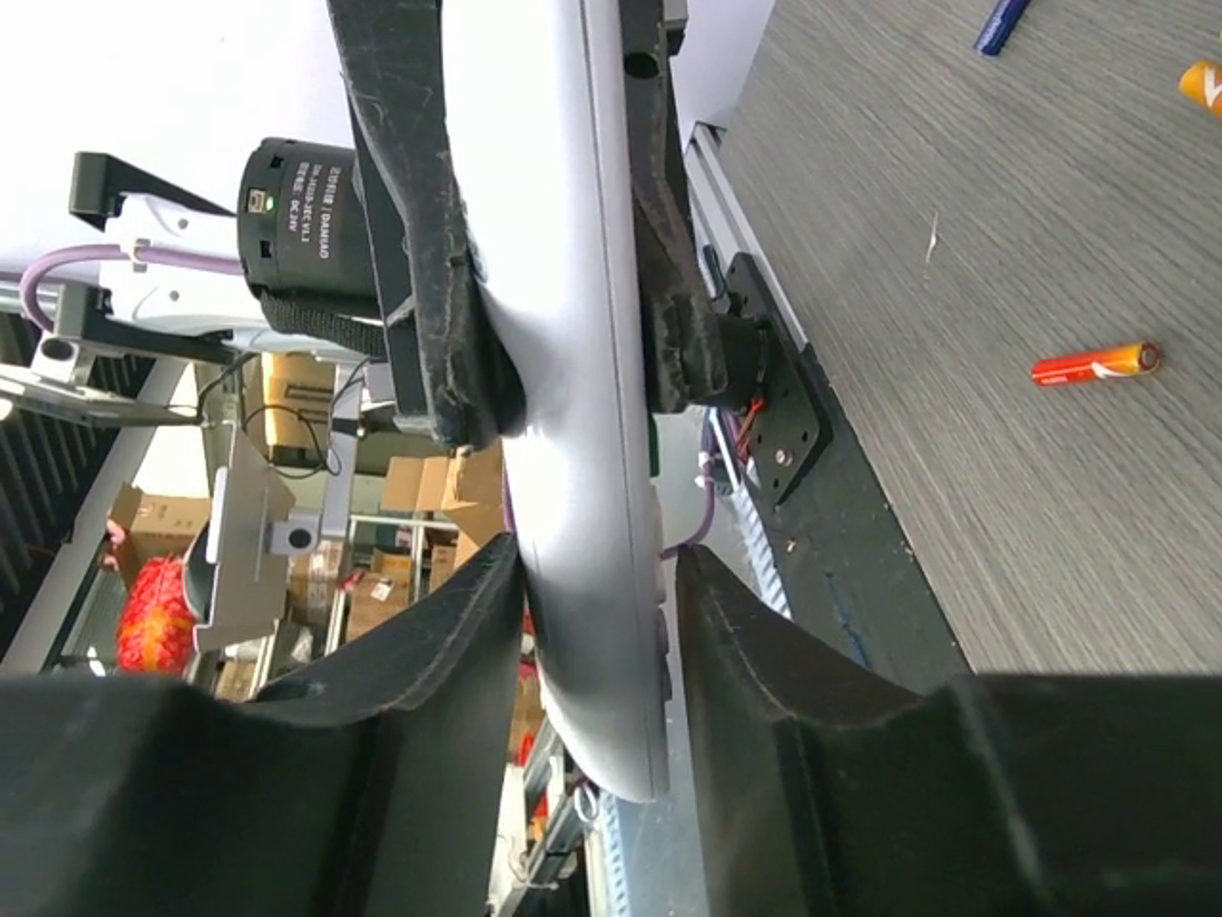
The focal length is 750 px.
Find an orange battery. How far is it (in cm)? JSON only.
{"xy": [1135, 358], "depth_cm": 23.7}
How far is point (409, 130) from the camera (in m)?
0.131
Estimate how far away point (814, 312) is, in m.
0.456
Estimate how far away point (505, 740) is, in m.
0.122
